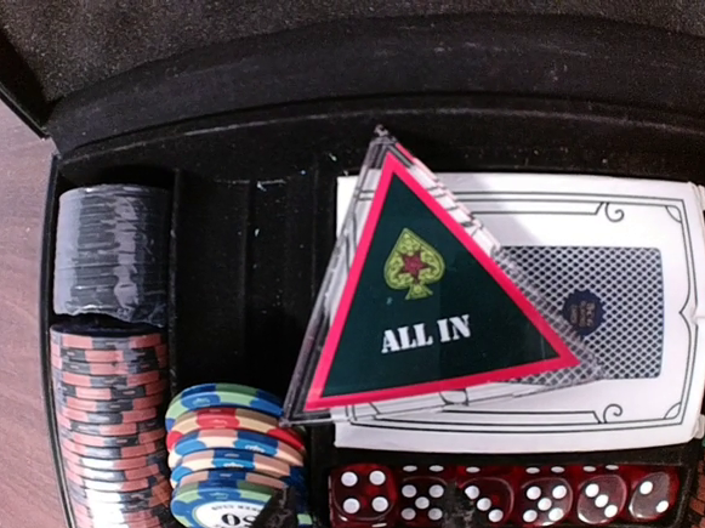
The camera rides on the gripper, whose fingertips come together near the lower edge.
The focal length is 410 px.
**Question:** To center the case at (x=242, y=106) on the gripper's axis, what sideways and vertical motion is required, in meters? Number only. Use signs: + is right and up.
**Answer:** (-0.030, 0.091)

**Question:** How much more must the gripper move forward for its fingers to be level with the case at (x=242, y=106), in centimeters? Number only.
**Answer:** 3.6

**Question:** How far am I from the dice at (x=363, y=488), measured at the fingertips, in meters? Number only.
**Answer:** 0.006

